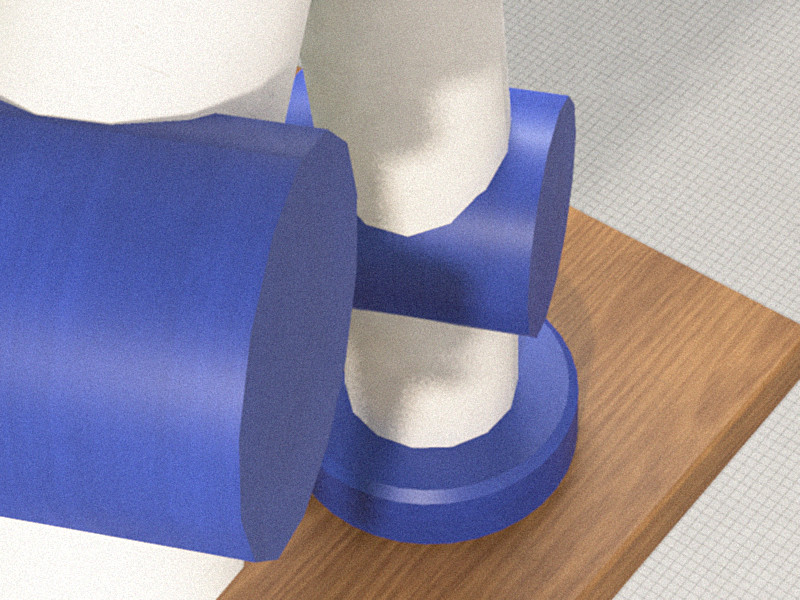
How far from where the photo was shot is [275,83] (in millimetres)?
537

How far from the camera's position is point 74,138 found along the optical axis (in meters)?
0.502

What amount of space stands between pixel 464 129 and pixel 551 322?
0.249 m

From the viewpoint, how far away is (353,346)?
98.2cm

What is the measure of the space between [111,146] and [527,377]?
21.31 inches

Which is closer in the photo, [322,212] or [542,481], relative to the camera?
[322,212]

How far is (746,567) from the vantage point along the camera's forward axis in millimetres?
2123

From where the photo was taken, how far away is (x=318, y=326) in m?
0.535

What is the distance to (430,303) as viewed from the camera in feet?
3.020

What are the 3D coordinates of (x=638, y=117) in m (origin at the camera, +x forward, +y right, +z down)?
(2.495, 0.241, -0.184)

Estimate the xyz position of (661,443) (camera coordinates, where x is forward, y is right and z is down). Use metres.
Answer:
(1.045, 0.111, 0.061)

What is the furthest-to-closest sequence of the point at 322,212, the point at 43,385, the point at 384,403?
the point at 384,403 → the point at 322,212 → the point at 43,385

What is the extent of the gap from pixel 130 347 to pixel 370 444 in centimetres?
52.7

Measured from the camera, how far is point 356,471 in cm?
99.7

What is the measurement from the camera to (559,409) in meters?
1.014

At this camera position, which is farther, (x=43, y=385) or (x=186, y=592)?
(x=186, y=592)

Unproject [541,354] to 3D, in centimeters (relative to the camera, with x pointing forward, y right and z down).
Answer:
(103.4, 5.9, 2.3)

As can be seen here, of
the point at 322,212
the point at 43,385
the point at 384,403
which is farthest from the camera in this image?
the point at 384,403

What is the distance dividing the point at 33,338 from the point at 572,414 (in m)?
0.551

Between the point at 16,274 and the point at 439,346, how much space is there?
0.479 m

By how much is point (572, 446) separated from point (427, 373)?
3.62 inches

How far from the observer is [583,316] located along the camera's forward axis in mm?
1094

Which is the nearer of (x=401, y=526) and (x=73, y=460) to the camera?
(x=73, y=460)
